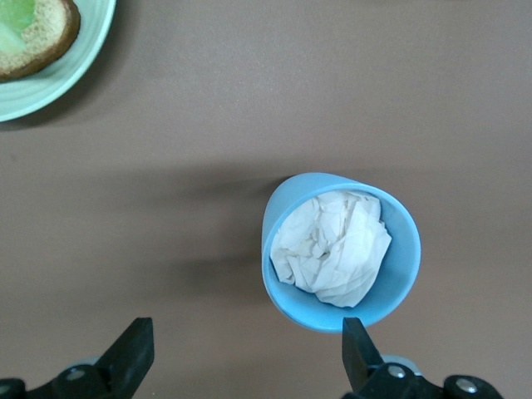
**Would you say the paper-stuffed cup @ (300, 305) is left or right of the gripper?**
right

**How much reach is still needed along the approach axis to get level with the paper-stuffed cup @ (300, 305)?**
about 0.015 meters

